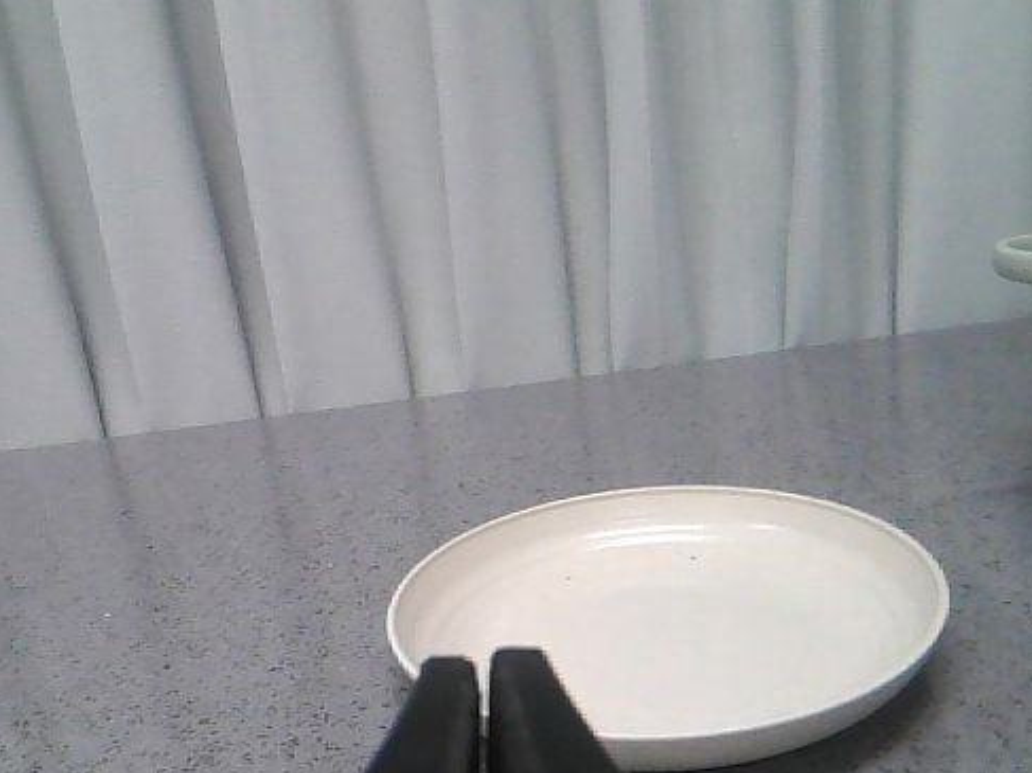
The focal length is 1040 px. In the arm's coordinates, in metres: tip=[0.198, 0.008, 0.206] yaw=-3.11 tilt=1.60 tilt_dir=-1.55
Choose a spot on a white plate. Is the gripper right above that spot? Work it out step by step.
White plate: pixel (721, 625)
Where the gripper would land: below the image
Error right in the image ≈ 0.081 m
Error up in the image ≈ 0.243 m
Image right, in the arm's axes = (cos(yaw), sin(yaw)) = (cos(-3.11), sin(-3.11)) = (-1.000, -0.032)
Image up, in the arm's axes = (-sin(yaw), cos(yaw)) = (0.032, -1.000)
Move = error right * image right + error up * image up = 0.081 * (-1.000, -0.032) + 0.243 * (0.032, -1.000) = (-0.073, -0.246) m
Target = tip + move = (0.198, 0.008) + (-0.073, -0.246) = (0.125, -0.238) m
Distance to move = sqrt((-0.073)^2 + (-0.246)^2) = 0.257 m
Lined up (within 0.02 m)? 0.257 >= 0.02, so no
